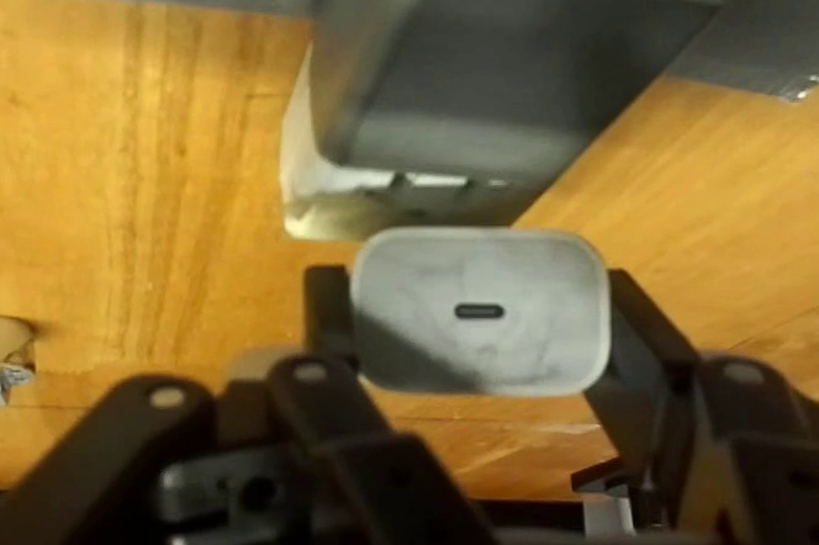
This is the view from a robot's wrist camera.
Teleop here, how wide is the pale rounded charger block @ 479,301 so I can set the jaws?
1in
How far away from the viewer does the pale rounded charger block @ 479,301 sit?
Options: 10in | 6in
6in
